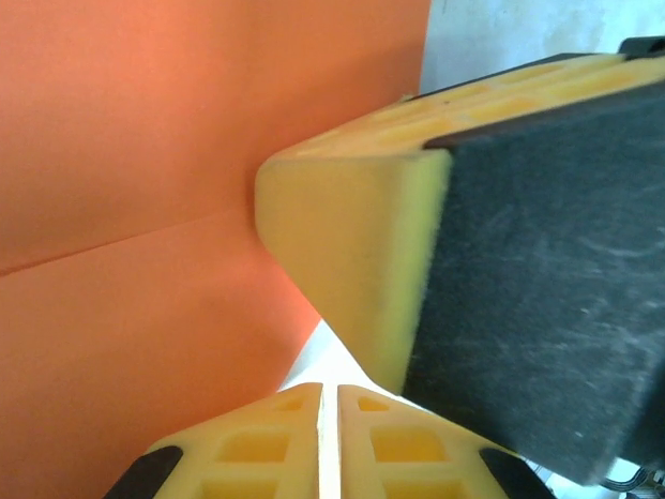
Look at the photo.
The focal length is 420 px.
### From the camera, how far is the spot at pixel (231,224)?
around 3.1 inches

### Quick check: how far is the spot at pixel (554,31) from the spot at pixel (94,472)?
around 6.7 inches

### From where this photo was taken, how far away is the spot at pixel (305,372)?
around 4.3 inches

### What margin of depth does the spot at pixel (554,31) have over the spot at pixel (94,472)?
around 2.3 inches

